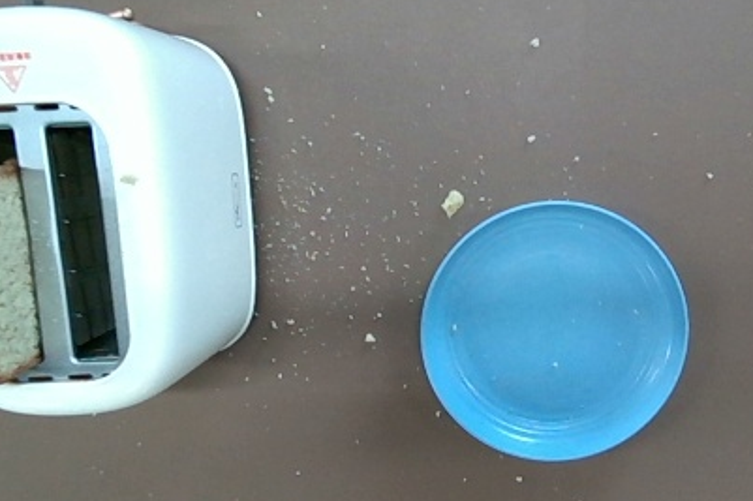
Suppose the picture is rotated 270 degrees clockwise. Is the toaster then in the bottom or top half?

bottom

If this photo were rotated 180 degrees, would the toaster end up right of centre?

yes

